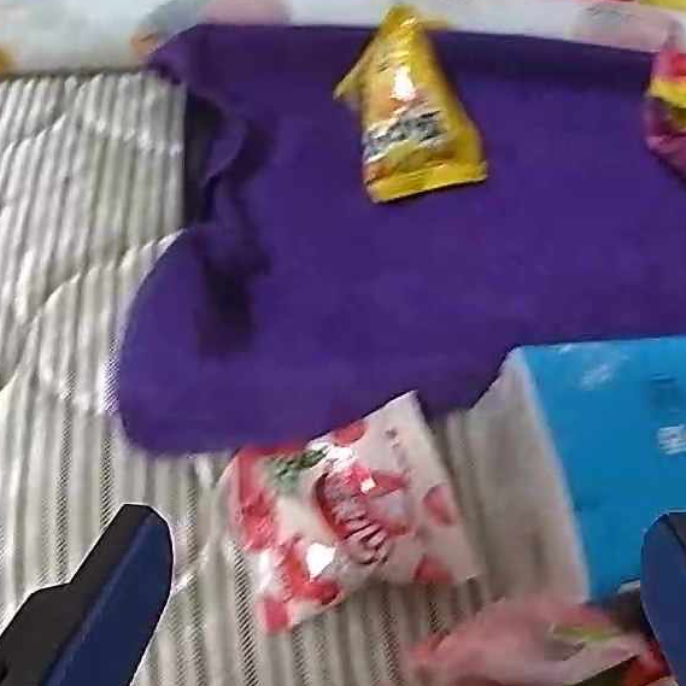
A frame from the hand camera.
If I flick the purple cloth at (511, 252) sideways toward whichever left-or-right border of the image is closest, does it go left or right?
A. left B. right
B. right
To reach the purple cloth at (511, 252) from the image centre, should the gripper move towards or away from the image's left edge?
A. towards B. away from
B. away from
